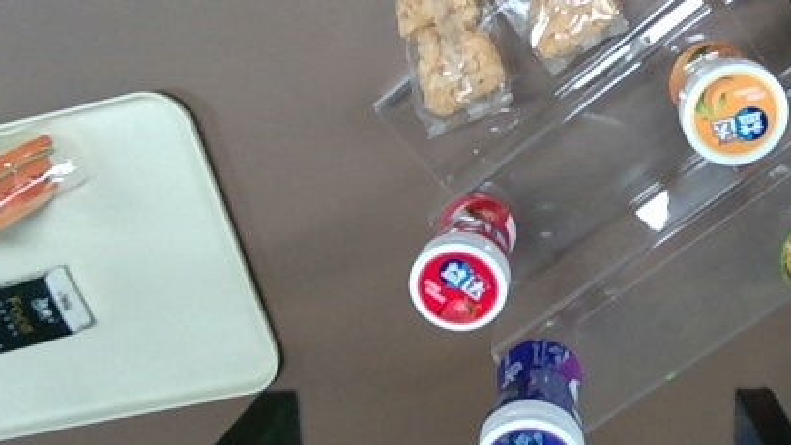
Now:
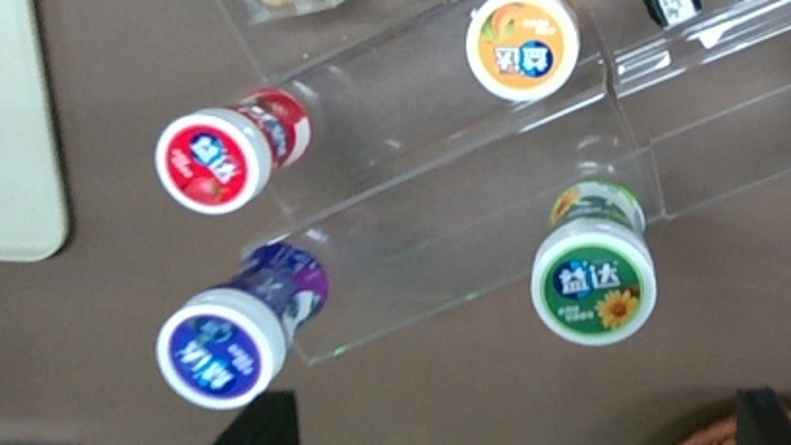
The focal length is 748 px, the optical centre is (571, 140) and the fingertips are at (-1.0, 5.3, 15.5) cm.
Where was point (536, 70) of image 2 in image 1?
[753, 133]
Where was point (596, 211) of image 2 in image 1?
out of view
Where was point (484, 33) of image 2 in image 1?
[699, 112]
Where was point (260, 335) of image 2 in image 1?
[567, 437]
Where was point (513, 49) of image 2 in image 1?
[729, 119]
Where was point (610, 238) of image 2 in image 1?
out of view
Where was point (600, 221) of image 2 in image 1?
out of view
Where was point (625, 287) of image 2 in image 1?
out of view
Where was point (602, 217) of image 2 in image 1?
out of view
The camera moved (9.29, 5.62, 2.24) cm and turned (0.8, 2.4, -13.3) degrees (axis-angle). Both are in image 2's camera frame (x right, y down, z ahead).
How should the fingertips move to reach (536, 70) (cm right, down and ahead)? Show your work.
Match in image 1: (753, 133)
Lens distortion: small
With the camera's turn undone = (753, 133) rotated by (-0.8, -2.4, 13.3) degrees = (716, 181)
Shift in x = 716 - 536 = 180 px
Pixels from centre = 716 - 571 = 145 px
Depth = (focal length · move right - pixels from centre · move ahead) / shift = (748 · 9.29 - 145 · 2.24) / 180 = (6948.92 - 324.8) / 180 = 6624.12 / 180 = 36.8 cm
Right of the camera = (x - centre x) · depth / focal length = (536 - 571) · 36.8 / 748 = -1.7 cm
Down from the camera = (y - centre y) · depth / focal length = (70 - 140) · 36.8 / 748 = -3.4 cm
From the fingertips = (right, down, depth) - fingertips = (-1.7, -3.4, 36.8) - (-1.0, 5.3, 15.5) = (-0.7, -8.7, 21.3) cm
Is that point where the fingertips would close? no
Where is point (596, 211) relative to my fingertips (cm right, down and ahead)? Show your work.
Match in image 1: out of view, so can't triangulate
Depth ≈ 35.2 cm
Right of the camera = (x - centre x) · depth / focal length = (596 - 571) · 35.2 / 748 = 1.2 cm
Down from the camera = (y - centre y) · depth / focal length = (211 - 140) · 35.2 / 748 = 3.3 cm
From the fingertips = (right, down, depth) - fingertips = (1.2, 3.3, 35.2) - (-1.0, 5.3, 15.5) = (2.2, -2.0, 19.7) cm
Is that point where the fingertips would close? no
